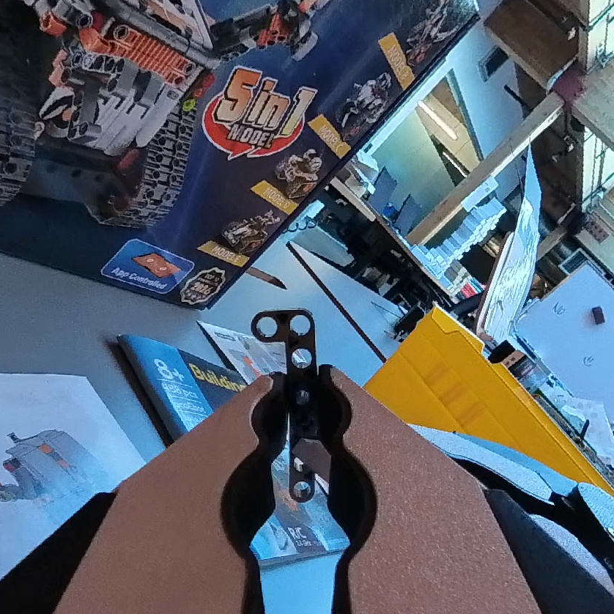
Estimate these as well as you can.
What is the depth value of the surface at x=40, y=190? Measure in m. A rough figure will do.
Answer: 0.25 meters.
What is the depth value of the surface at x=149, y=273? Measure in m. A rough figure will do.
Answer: 0.33 meters.
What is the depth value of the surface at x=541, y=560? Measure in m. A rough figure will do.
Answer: 0.08 meters.
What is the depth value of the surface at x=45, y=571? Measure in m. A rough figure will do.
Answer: 0.08 meters.
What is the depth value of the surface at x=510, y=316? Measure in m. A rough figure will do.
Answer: 1.43 meters.
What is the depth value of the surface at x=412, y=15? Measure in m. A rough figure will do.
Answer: 0.31 meters.
